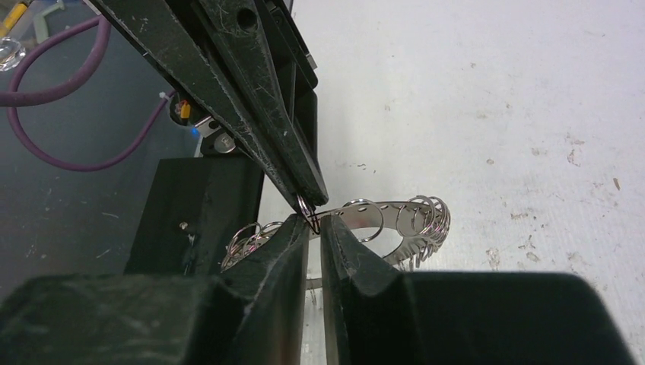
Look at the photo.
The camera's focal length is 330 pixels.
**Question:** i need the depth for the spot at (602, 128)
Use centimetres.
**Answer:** 33.2cm

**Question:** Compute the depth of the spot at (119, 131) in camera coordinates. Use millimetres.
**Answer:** 445mm

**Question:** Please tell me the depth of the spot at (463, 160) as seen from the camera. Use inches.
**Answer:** 13.4in

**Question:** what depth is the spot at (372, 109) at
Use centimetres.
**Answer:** 39.2cm

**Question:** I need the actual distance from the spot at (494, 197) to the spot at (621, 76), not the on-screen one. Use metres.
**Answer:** 0.212m

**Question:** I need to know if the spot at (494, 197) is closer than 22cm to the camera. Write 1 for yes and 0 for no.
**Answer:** 0

